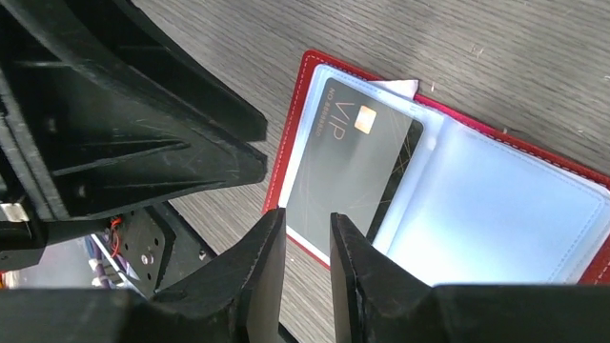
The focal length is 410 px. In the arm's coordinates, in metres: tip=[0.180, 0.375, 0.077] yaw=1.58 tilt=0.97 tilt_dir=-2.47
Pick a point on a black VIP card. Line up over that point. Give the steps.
Black VIP card: at (364, 135)
Where the gripper would land: (383, 197)
Offset right in the picture ≈ -0.010 m
Offset up in the picture ≈ 0.028 m
Picture right, in the arm's axes = (cos(yaw), sin(yaw)) = (cos(1.58), sin(1.58)) = (-0.009, 1.000)
Picture up, in the arm's axes = (-sin(yaw), cos(yaw)) = (-1.000, -0.009)
Move = offset right × picture right + offset up × picture up = -0.010 × (-0.009, 1.000) + 0.028 × (-1.000, -0.009) = (-0.028, -0.010) m
Target = tip + move = (0.180, 0.375) + (-0.028, -0.010) = (0.152, 0.365) m
Length of the move = √((-0.028)² + (-0.010)²) = 0.030 m
Lined up already (within 0.02 m)? 0.030 ≥ 0.02, so no
